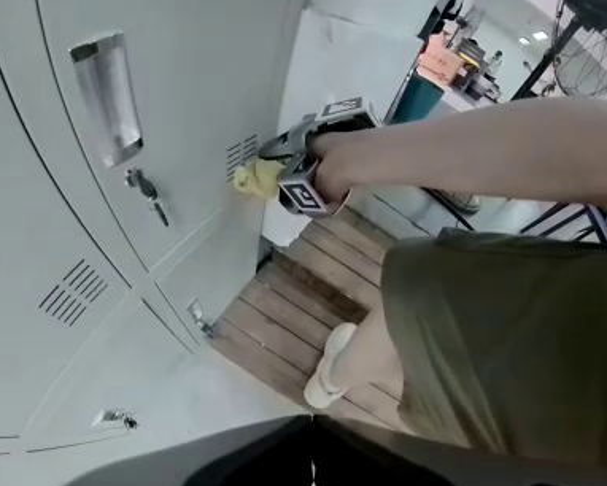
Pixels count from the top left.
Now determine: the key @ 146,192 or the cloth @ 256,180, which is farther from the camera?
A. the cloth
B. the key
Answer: A. the cloth
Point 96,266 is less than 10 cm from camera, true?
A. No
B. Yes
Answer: A. No
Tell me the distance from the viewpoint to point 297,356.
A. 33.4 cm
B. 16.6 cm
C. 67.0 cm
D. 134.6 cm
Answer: C. 67.0 cm
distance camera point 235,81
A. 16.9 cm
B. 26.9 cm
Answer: B. 26.9 cm
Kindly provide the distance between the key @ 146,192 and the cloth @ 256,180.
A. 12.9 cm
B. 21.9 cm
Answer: B. 21.9 cm
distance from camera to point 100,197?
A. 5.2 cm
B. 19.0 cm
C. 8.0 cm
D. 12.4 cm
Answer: B. 19.0 cm
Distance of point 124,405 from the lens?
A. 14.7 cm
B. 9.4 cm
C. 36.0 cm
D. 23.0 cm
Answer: C. 36.0 cm
